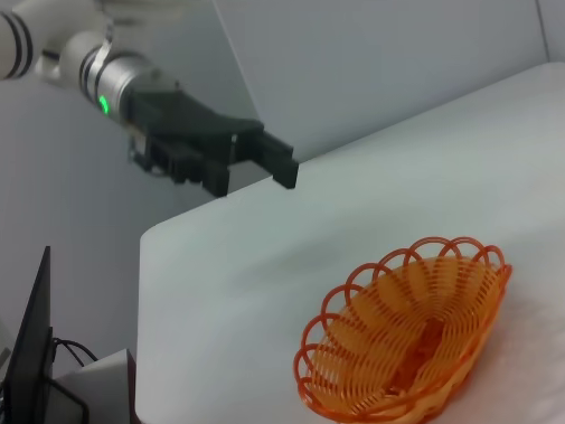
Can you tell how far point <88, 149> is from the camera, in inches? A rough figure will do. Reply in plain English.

The distance between the lens and point <88, 149> is 50 in.

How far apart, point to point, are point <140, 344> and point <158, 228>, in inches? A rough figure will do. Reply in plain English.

distance from point <140, 344> to point <158, 228> is roughly 11 in

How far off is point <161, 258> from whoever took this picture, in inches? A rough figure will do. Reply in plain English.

The range from the camera to point <161, 258> is 31 in.

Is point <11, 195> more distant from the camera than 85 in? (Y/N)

N

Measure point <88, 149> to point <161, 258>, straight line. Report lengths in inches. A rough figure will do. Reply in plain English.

Between point <88, 149> and point <161, 258>, the distance is 22 in.

